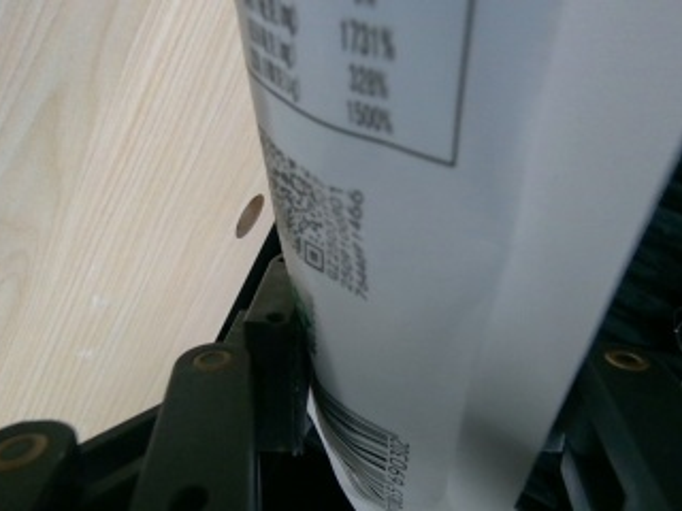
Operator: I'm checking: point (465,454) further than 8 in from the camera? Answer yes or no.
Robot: no
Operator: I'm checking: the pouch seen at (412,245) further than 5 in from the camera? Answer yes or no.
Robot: no
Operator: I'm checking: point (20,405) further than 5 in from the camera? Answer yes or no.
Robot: yes
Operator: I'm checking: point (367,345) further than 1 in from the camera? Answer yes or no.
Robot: yes
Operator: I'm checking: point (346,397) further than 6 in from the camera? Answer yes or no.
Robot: no
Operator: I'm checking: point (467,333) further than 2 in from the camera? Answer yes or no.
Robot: yes
